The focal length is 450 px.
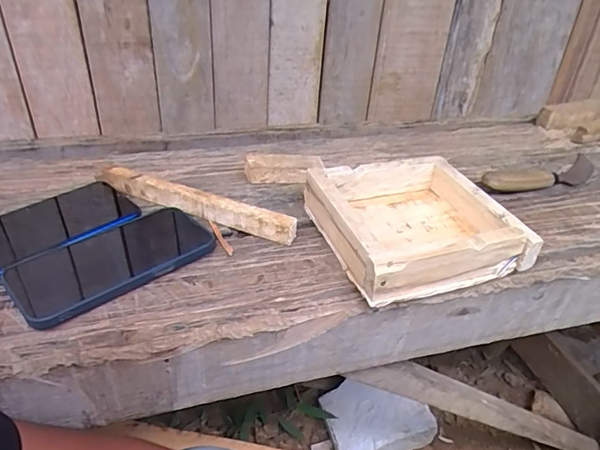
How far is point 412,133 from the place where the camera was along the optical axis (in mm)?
639

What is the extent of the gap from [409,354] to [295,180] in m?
0.207

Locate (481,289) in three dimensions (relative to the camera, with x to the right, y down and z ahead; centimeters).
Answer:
(15.1, 5.4, 37.9)

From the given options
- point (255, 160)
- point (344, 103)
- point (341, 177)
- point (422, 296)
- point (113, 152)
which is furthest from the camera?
point (344, 103)

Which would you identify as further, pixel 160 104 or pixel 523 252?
pixel 160 104

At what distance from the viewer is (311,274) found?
0.371m

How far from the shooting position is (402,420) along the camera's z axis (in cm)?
87.4

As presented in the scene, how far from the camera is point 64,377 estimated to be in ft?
0.981

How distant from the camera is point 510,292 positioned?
39.2 centimetres

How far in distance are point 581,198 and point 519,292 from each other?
0.584 ft

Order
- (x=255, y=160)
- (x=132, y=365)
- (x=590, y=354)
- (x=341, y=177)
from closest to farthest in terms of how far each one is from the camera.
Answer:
(x=132, y=365), (x=341, y=177), (x=255, y=160), (x=590, y=354)

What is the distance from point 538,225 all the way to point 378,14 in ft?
1.242

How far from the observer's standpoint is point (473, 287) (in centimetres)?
37.4

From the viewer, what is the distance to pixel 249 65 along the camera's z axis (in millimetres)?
638

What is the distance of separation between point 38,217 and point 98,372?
0.505 metres

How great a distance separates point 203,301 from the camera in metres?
0.343

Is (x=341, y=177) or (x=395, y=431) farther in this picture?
(x=395, y=431)

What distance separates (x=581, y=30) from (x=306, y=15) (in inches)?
18.47

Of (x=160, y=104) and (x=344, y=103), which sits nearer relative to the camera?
(x=160, y=104)

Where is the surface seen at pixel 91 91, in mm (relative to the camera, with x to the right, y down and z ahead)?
(-290, -187, 632)

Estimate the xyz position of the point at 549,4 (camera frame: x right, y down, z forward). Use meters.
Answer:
(0.379, -0.336, 0.692)

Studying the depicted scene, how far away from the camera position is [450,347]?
414mm

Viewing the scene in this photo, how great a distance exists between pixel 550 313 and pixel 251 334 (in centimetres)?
28.9
